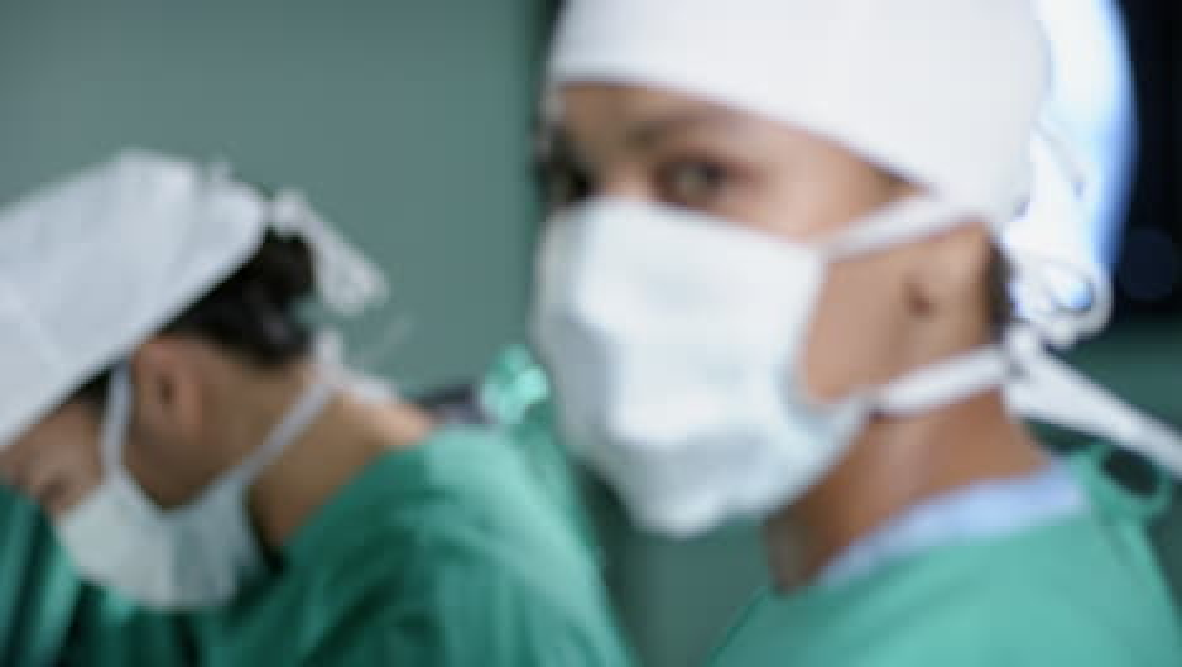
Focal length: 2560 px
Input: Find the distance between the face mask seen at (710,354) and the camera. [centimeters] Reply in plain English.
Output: Estimated at 98.1 cm.
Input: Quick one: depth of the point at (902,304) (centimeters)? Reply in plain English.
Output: Depth: 98.2 cm.
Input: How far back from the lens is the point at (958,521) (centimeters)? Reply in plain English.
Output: That's 97.9 cm.
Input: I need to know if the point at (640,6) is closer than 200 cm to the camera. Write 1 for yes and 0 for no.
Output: 1
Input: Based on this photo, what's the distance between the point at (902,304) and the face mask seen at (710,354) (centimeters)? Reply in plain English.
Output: Looks like 7.6 cm.
